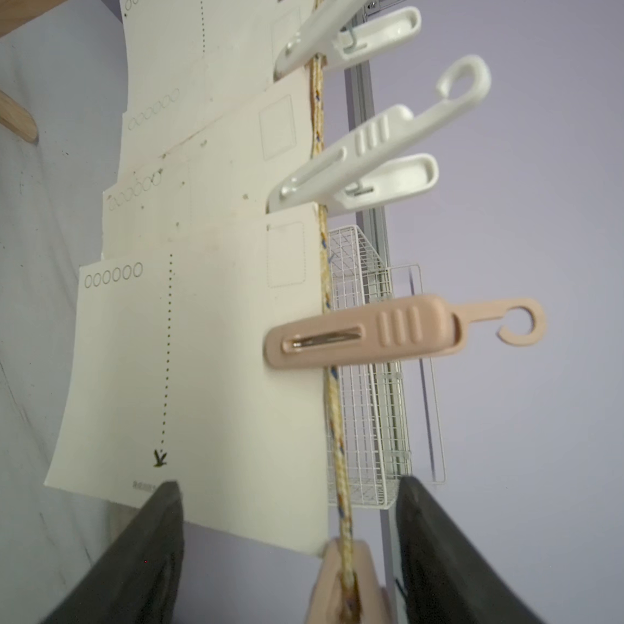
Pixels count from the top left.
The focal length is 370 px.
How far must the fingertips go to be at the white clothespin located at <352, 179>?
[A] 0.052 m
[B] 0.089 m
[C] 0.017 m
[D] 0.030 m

B

